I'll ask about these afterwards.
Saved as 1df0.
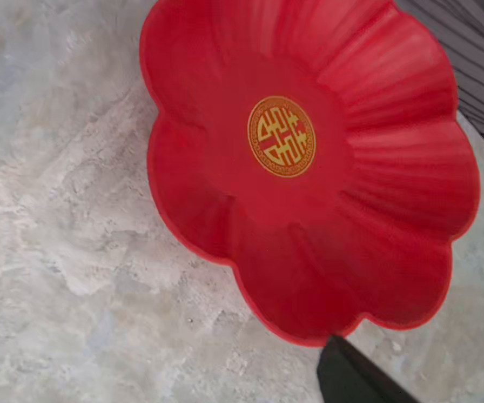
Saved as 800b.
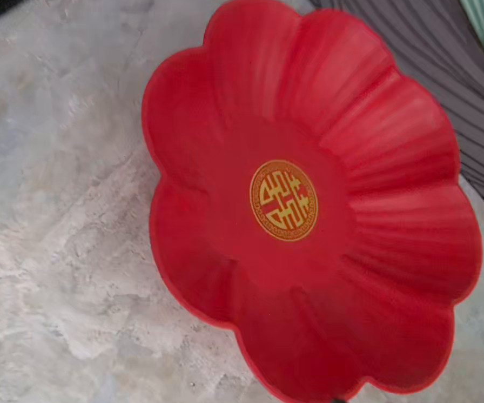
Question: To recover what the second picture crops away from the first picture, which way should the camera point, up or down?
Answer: Down

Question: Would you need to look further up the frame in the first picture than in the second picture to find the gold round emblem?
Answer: Yes

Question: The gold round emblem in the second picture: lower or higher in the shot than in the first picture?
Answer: Lower

